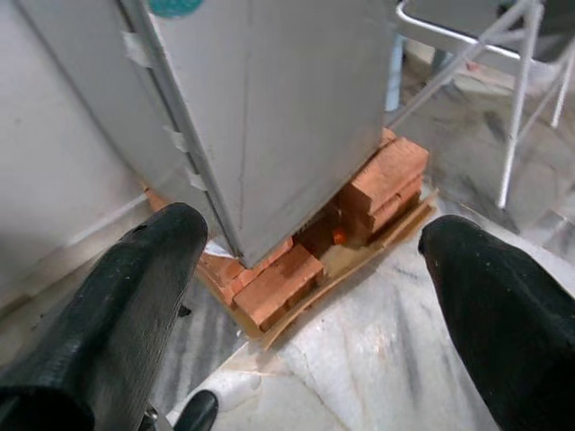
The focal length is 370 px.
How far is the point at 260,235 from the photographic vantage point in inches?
25.77

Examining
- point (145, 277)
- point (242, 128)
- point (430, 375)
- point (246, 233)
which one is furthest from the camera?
point (430, 375)

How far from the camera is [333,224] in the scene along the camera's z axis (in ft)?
3.161

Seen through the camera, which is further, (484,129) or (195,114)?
(484,129)

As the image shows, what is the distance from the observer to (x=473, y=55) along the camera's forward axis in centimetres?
75.4

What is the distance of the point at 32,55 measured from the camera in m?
0.695

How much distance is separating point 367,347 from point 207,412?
14.39 inches

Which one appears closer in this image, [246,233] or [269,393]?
[246,233]

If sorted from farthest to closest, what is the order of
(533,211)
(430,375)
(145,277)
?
(533,211)
(430,375)
(145,277)

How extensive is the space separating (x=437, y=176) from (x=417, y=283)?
1.159 feet

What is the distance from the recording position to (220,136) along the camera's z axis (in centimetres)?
45.8

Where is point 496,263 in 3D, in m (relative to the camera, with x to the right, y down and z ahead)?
(0.042, 0.010, 0.072)

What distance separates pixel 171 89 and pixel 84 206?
68.4 cm

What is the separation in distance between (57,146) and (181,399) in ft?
2.050

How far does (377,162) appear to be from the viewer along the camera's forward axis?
85.2 cm

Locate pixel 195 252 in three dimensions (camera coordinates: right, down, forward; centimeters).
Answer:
(-2.5, 1.1, 9.9)

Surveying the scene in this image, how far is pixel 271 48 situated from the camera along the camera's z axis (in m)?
0.444

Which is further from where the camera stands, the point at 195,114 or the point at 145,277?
the point at 195,114

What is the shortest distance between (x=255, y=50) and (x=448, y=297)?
40.9cm

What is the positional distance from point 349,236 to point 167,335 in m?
0.878

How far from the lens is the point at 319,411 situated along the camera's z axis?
2.422ft

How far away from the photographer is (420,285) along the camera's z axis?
865mm

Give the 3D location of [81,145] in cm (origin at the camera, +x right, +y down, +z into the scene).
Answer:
(-48.1, -15.6, 84.7)
